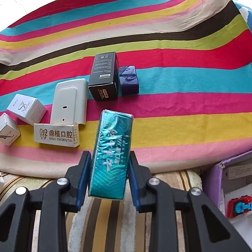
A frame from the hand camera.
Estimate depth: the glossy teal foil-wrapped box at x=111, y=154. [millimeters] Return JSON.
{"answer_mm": 101}
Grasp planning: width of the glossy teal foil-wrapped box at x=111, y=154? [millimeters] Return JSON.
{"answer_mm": 26}
